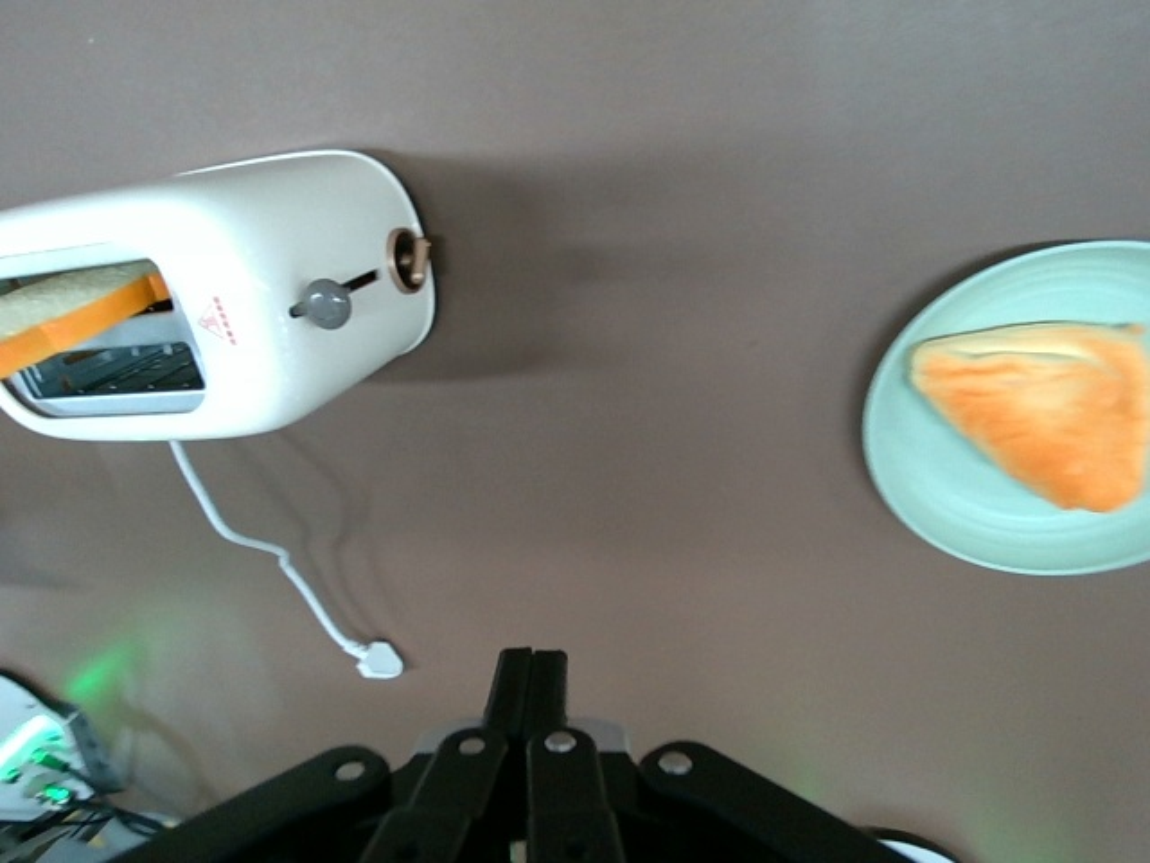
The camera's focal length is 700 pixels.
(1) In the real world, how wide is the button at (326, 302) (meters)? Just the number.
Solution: 0.023
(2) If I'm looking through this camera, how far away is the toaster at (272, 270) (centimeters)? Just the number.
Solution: 32.1
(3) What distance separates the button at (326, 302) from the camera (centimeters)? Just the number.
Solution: 32.5
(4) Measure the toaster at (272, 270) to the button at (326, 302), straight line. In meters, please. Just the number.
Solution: 0.028
